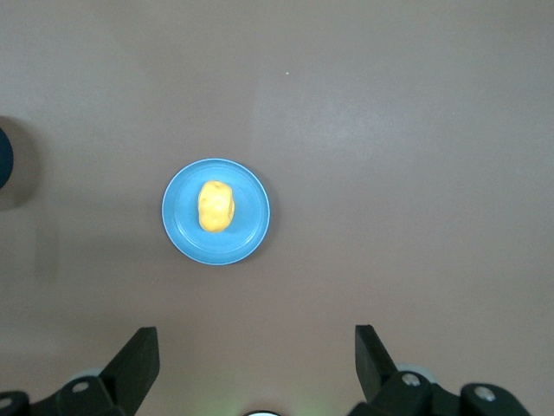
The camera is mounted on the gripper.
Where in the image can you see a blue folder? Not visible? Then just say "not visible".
not visible
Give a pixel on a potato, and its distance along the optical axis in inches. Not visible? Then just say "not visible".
(215, 206), 22.9 in
